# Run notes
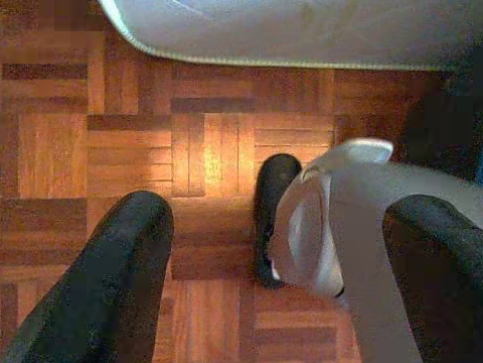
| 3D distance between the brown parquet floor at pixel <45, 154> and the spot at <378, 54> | 48.3 cm. |
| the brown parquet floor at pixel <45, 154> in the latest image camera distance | 59.6 cm. |
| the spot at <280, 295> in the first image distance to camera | 60.7 cm. |
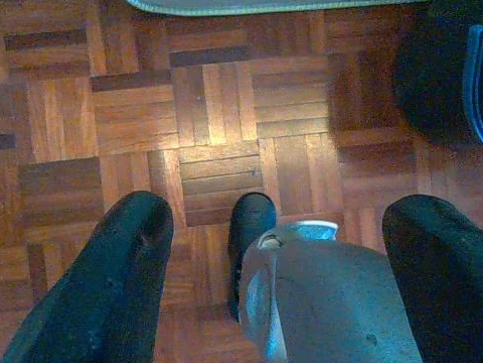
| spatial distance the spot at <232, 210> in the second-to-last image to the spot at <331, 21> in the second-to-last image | 29.0 cm. |
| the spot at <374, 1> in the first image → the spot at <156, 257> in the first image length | 38.3 cm. |
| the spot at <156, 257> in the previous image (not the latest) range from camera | 8.8 cm. |
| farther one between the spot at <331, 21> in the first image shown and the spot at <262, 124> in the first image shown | The spot at <262, 124> in the first image shown. |
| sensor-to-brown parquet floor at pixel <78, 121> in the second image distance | 62.4 cm. |
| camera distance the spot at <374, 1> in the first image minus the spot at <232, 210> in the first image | -21.3 cm. |
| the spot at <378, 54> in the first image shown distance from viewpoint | 53.9 cm. |
